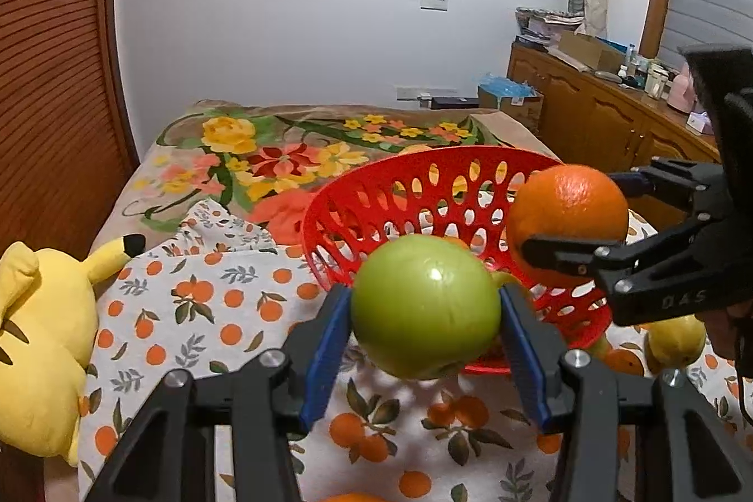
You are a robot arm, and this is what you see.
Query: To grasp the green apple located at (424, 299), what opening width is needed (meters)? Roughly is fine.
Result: approximately 0.05 m
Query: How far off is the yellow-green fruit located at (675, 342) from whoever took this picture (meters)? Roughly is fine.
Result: approximately 0.22 m
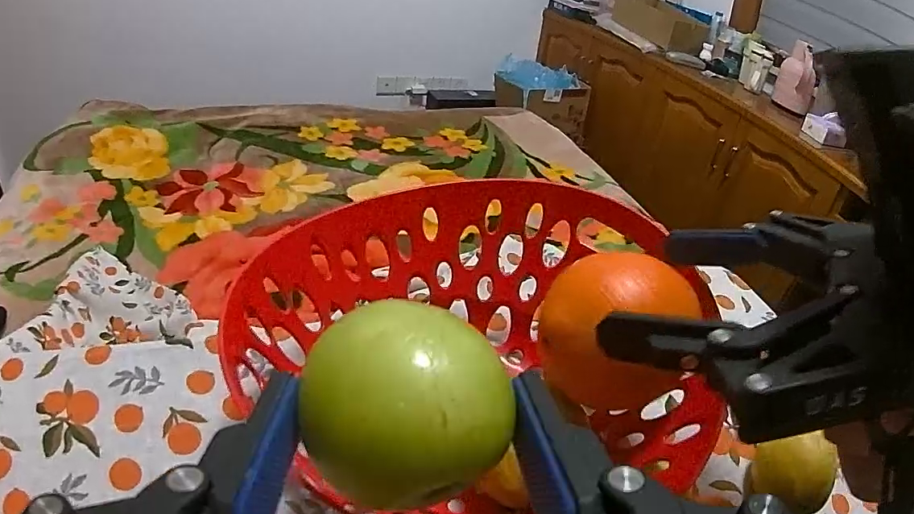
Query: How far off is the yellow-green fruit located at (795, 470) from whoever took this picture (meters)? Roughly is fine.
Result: approximately 0.20 m
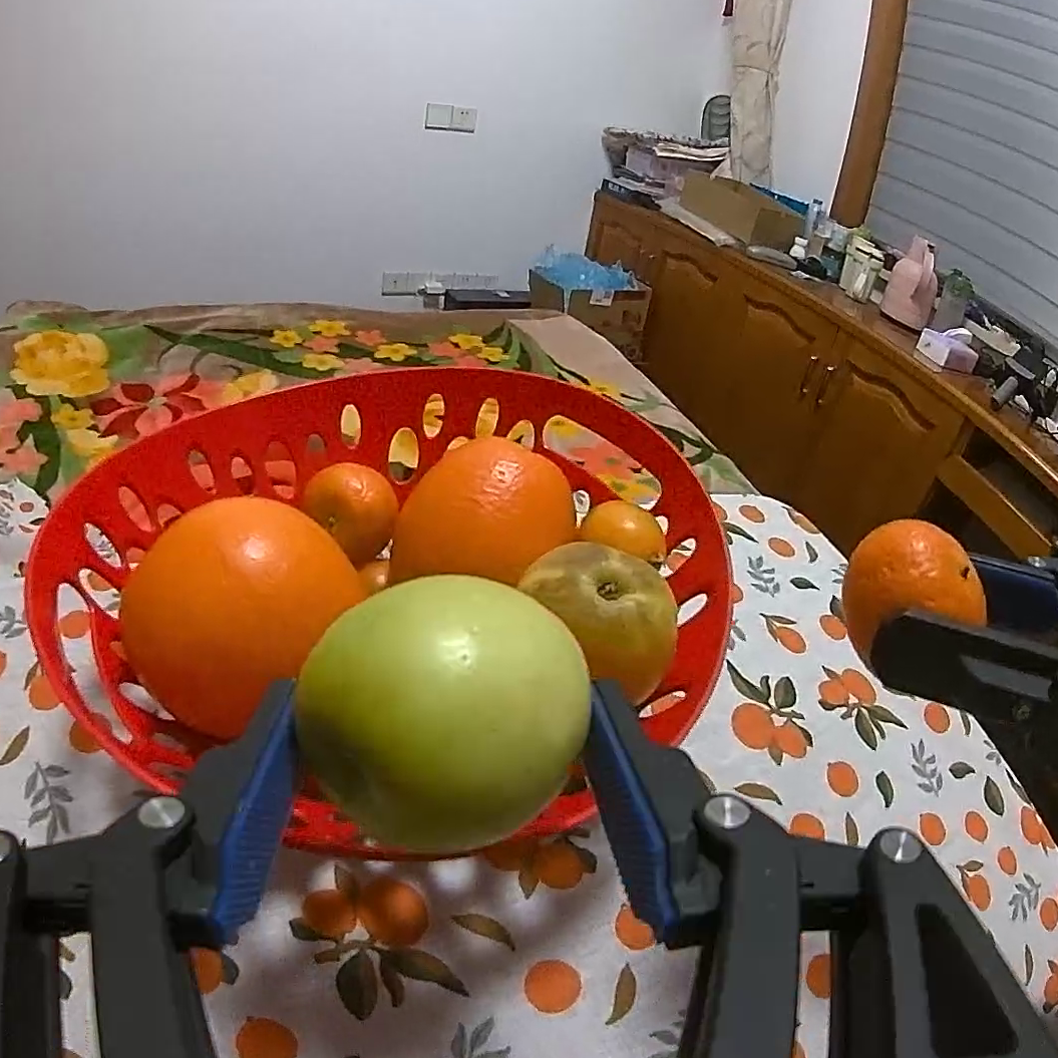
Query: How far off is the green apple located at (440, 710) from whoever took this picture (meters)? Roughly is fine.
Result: approximately 0.09 m
